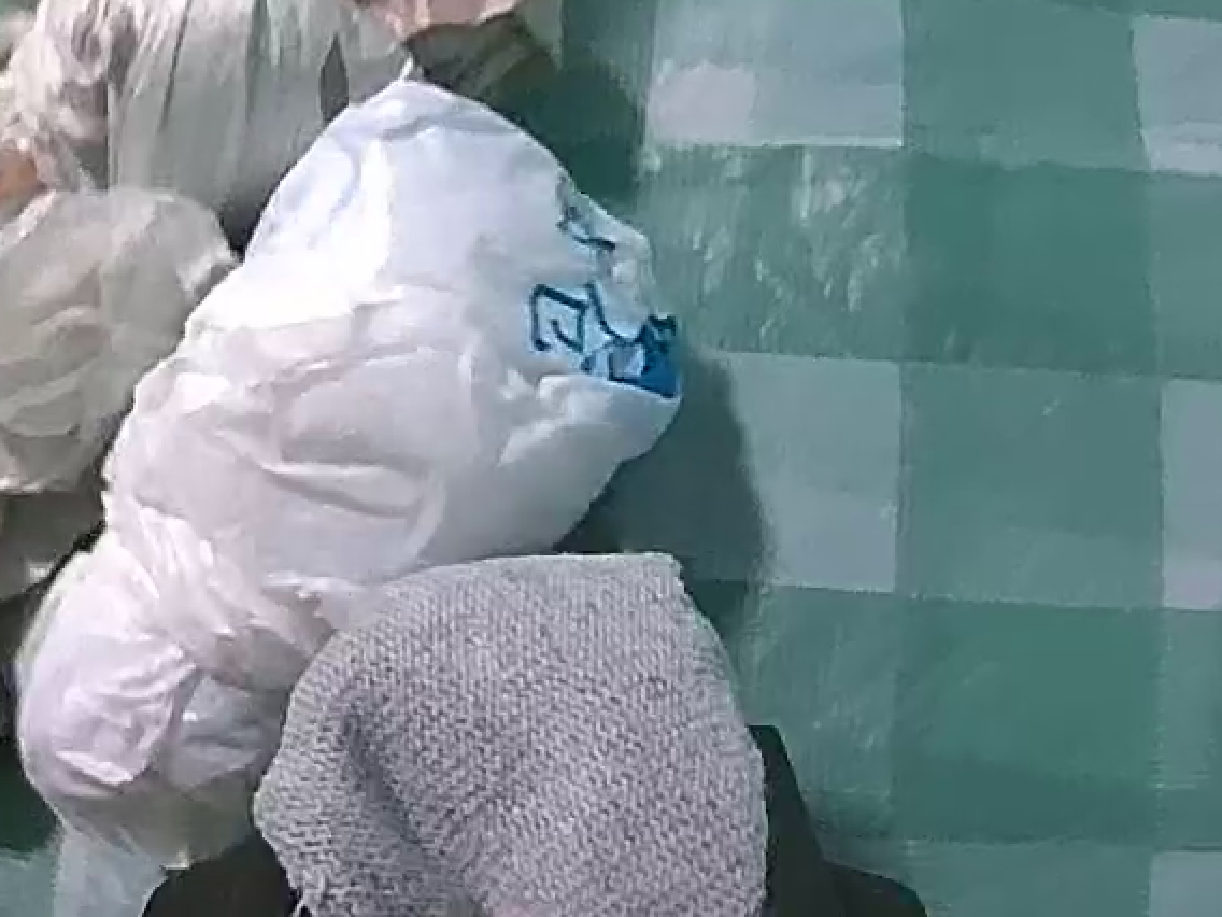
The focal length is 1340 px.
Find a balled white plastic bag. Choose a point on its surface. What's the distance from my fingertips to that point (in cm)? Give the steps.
Where the fingertips would meet: pixel (542, 806), depth ~ 12.9 cm
Balled white plastic bag: pixel (429, 360), depth ~ 12.8 cm
Ahead = object depth - fingertip depth = 12.8 - 12.9 = -0.1 cm
Right of the fingertips ~ -1.1 cm
Down from the fingertips ~ -4.4 cm
Distance = sqrt(ahead**2 + right**2 + down**2) = sqrt((-0.1)**2 + (-1.1)**2 + (-4.4)**2) = 4.5 cm
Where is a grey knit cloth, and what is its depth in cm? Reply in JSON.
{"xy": [510, 808], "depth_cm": 9.8}
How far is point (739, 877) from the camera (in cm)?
9.4
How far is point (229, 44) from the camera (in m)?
0.147
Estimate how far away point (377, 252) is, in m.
0.134
